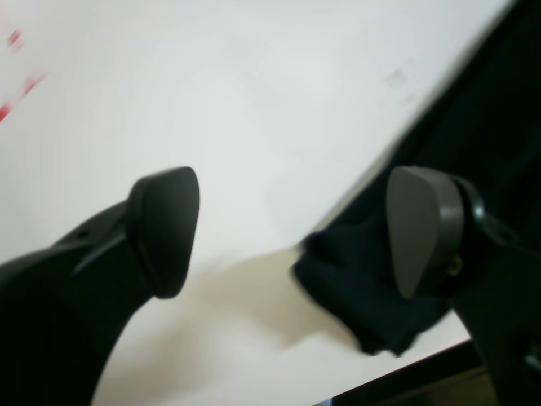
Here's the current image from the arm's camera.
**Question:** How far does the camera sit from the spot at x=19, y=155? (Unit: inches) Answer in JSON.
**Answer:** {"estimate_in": 11.8}

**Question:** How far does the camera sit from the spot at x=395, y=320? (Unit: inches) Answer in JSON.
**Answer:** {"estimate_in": 8.9}

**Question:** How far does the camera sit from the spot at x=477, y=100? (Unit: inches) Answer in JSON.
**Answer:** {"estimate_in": 7.1}

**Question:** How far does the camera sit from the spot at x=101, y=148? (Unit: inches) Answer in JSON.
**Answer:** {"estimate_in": 10.9}

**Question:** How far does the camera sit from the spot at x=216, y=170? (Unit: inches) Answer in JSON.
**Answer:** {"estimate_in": 9.8}

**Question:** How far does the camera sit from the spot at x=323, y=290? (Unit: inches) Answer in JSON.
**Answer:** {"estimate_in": 9.4}

